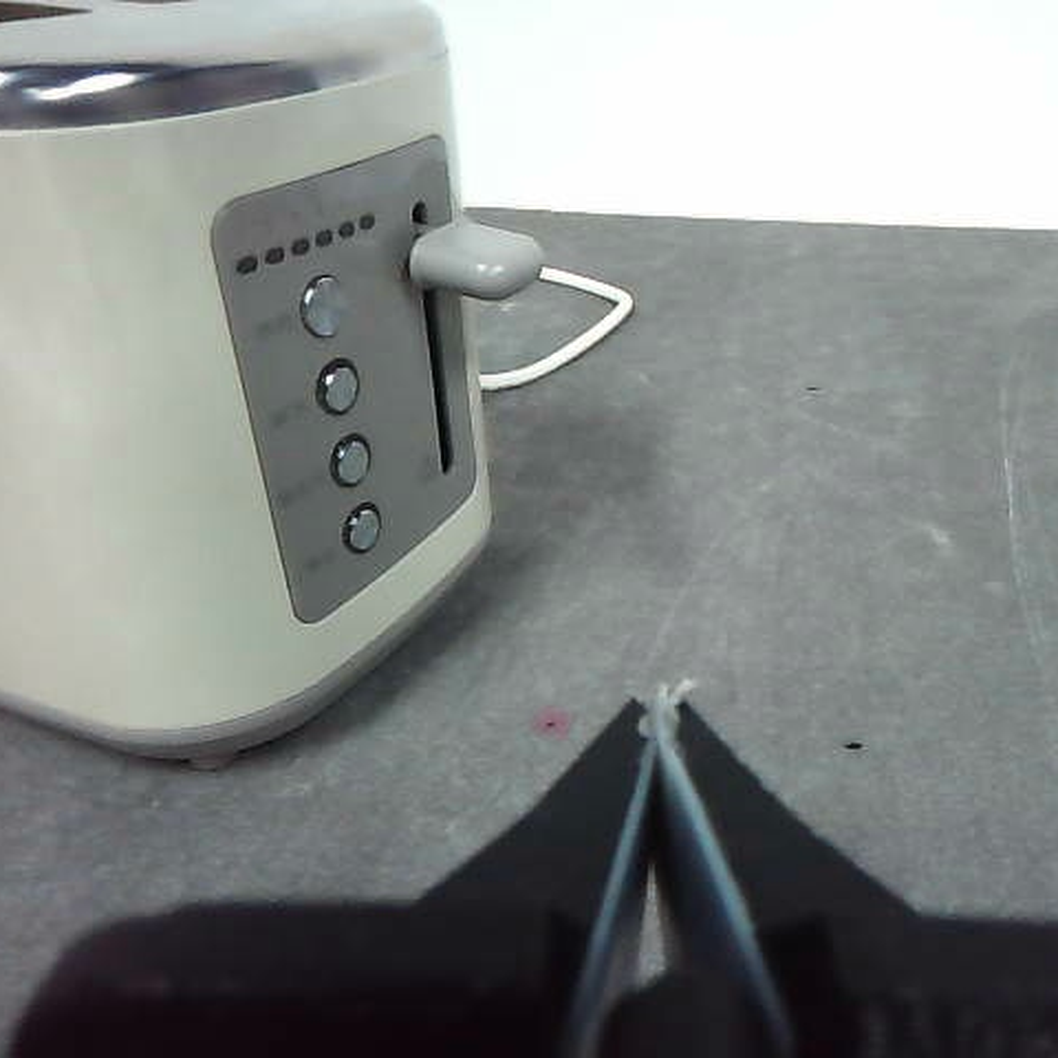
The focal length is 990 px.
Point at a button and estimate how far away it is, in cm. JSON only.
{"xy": [320, 307], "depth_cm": 23.6}
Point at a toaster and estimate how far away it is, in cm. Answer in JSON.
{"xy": [223, 490], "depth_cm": 23.0}
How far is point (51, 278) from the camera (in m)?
0.193
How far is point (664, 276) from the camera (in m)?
0.640
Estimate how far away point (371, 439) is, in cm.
26.5
